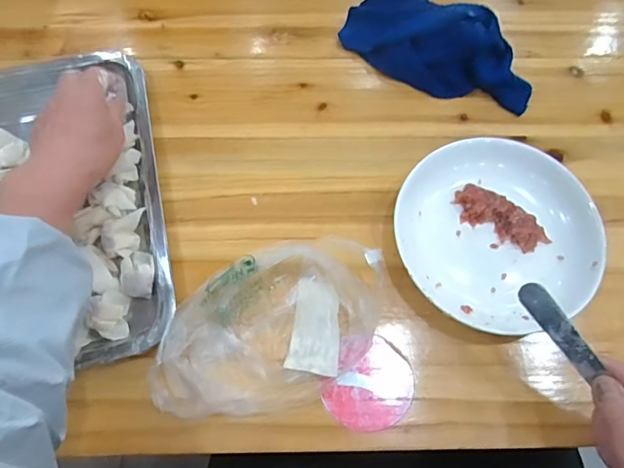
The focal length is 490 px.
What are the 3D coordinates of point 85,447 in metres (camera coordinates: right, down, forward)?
(-0.175, 0.164, 0.377)

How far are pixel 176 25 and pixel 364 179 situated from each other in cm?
27.1

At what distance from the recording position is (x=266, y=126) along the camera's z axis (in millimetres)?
488

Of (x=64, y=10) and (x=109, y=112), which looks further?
(x=64, y=10)

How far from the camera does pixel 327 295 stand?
0.42m

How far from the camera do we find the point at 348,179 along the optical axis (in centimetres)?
46.8

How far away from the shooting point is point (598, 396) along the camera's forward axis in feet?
1.08

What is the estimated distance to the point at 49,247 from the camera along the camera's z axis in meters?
0.30

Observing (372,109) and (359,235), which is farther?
(372,109)

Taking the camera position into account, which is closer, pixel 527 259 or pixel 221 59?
pixel 527 259

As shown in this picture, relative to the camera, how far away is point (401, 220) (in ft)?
1.38

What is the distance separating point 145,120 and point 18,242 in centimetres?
21.4

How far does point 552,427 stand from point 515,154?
9.06 inches

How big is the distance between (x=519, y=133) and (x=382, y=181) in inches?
6.07

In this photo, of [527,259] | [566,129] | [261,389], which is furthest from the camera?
[566,129]

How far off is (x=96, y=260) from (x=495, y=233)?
0.35 m

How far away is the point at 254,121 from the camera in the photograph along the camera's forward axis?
48.9 cm

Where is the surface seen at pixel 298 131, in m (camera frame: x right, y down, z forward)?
(-0.013, -0.102, 0.487)

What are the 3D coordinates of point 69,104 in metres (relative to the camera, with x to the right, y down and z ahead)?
(-0.196, -0.105, 0.394)

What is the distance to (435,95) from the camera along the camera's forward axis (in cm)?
50.4

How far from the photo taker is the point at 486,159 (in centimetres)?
45.1

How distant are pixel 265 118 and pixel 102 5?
23.6 cm

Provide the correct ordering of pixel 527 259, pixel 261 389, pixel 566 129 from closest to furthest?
pixel 261 389 < pixel 527 259 < pixel 566 129
